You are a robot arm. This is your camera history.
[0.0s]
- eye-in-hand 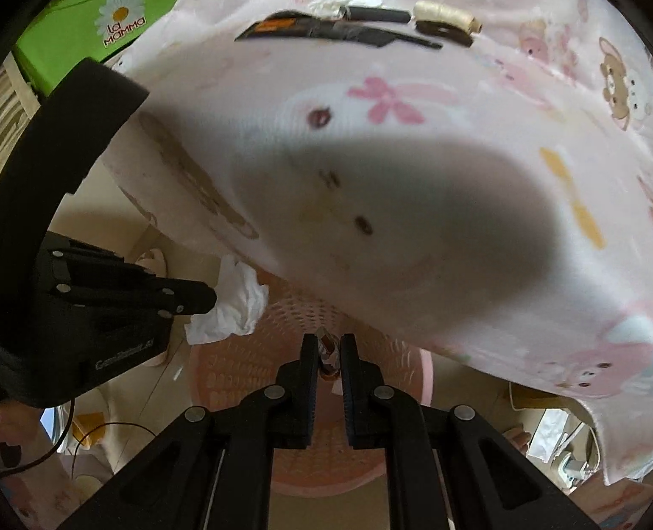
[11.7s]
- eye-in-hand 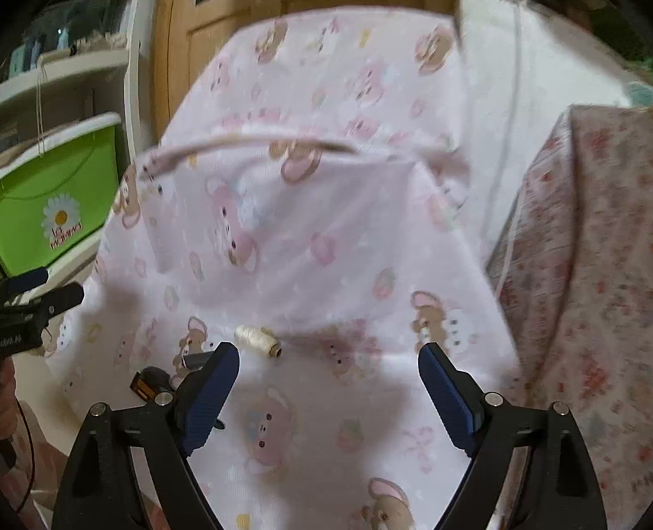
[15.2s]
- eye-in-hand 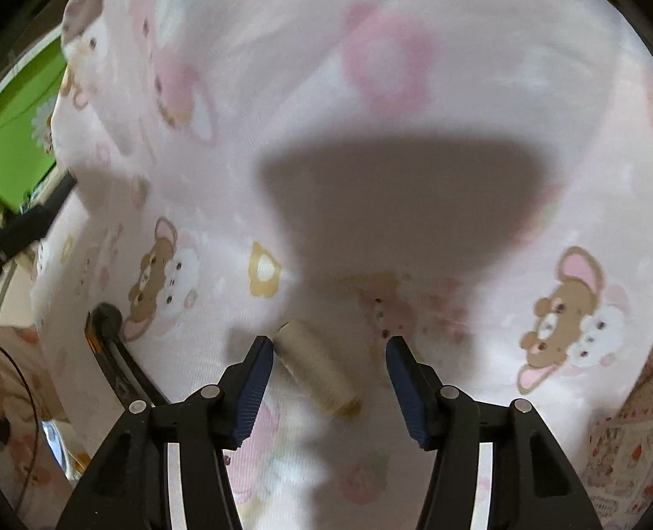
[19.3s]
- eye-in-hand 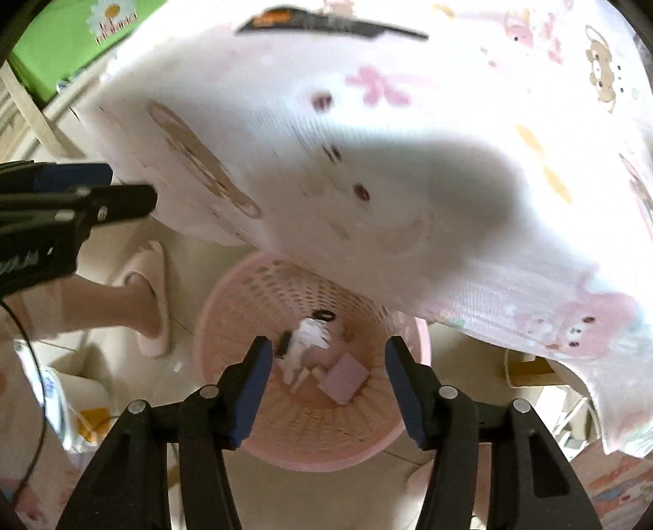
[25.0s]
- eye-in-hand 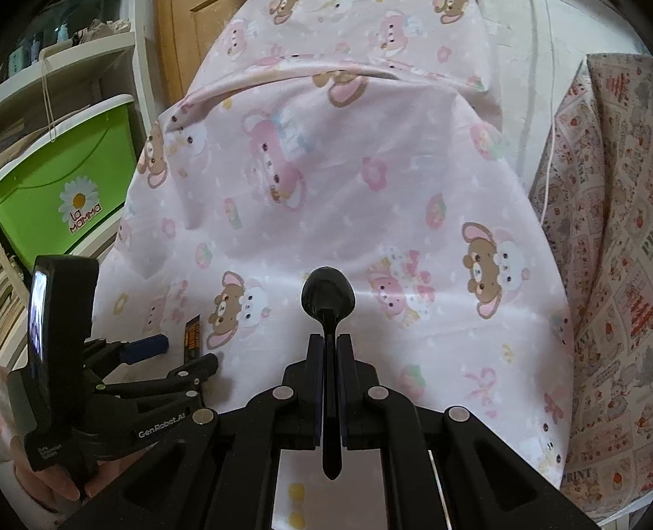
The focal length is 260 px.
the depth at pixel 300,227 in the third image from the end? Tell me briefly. About 104 mm from the camera.
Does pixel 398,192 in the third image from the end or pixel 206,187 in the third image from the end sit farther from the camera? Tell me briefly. Pixel 206,187 in the third image from the end is more distant.
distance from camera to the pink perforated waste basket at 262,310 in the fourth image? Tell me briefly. Somewhere near 348 mm.
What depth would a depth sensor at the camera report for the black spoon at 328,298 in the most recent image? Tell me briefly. Approximately 138 mm.
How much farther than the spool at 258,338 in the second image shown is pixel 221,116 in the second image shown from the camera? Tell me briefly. Pixel 221,116 in the second image shown sits 110 mm further back.
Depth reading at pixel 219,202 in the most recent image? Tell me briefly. Its depth is about 249 mm.
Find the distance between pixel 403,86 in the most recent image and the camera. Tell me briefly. Pixel 403,86 in the most recent image sits about 140 mm away.
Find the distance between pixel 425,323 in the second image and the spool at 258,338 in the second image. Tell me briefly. That's roughly 168 mm.
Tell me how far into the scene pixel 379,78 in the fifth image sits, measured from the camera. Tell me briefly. 138 mm, roughly.
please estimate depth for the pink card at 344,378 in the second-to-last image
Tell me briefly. Approximately 395 mm.
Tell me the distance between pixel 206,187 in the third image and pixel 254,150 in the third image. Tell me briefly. About 54 mm.
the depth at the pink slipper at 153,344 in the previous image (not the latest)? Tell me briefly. 433 mm or so.
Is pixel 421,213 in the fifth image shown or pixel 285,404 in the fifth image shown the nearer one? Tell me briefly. It's pixel 285,404 in the fifth image shown.
